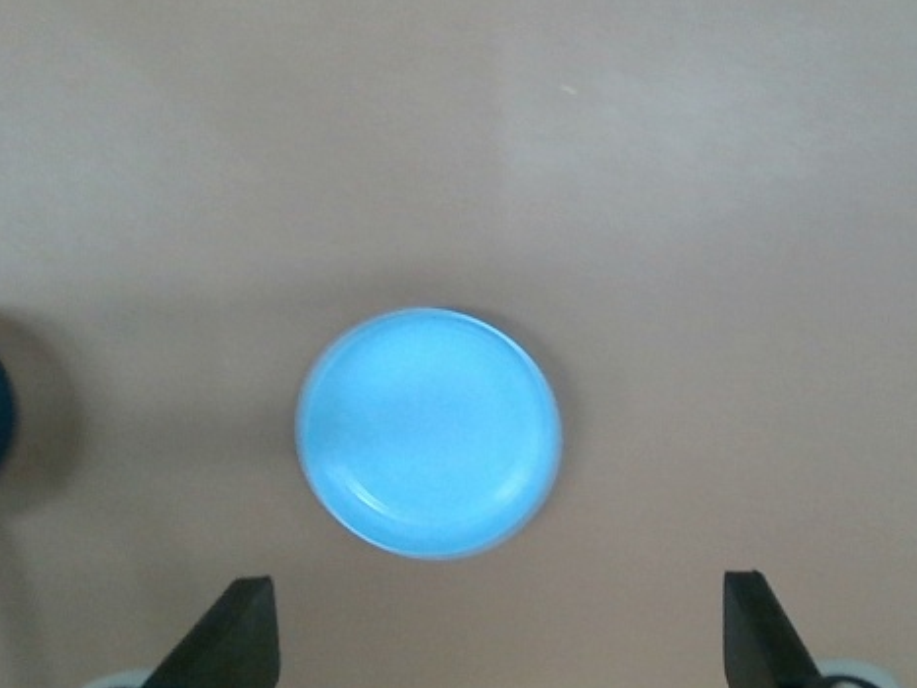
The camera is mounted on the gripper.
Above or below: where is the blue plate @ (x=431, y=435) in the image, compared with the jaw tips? above
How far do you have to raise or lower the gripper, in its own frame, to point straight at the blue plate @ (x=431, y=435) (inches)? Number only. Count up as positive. -3.5
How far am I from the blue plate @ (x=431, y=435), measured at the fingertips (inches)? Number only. 17.5
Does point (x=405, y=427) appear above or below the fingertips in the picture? above
